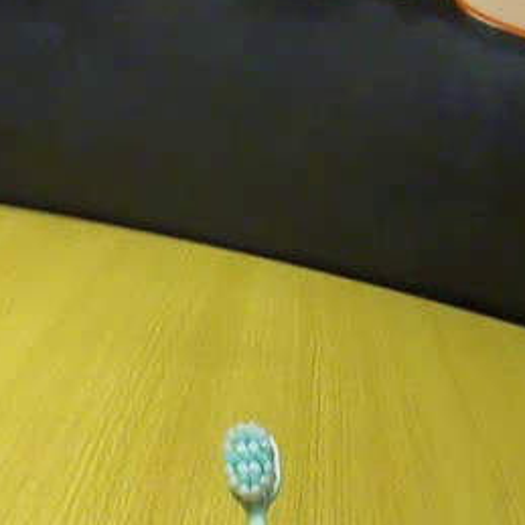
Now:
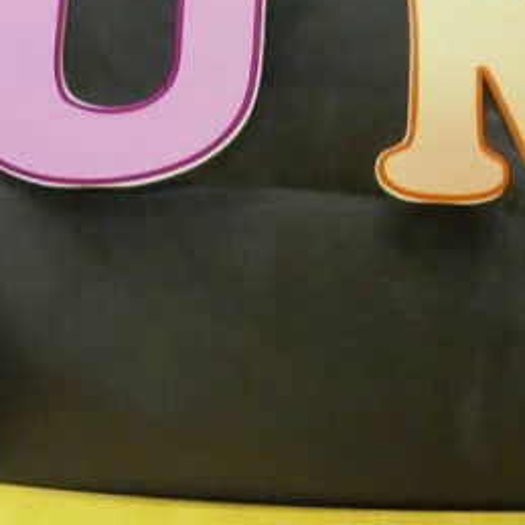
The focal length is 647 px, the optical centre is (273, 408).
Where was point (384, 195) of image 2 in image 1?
out of view
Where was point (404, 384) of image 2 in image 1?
[228, 130]
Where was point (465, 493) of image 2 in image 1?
[273, 247]
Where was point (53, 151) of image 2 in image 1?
out of view
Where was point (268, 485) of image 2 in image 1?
[90, 209]
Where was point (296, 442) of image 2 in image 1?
[121, 171]
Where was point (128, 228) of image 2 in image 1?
out of view
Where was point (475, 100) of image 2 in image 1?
out of view
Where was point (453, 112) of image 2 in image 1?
out of view
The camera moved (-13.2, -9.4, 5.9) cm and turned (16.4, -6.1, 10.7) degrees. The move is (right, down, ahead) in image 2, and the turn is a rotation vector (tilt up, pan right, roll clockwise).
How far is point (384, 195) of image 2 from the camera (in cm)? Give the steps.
In image 1: out of view, so can't triangulate
Depth by eye ≈ 49.3 cm
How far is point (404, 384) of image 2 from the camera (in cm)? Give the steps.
In image 1: (228, 130)
Lens distortion: too large to triangulate
Depth by eye ≈ 55.3 cm
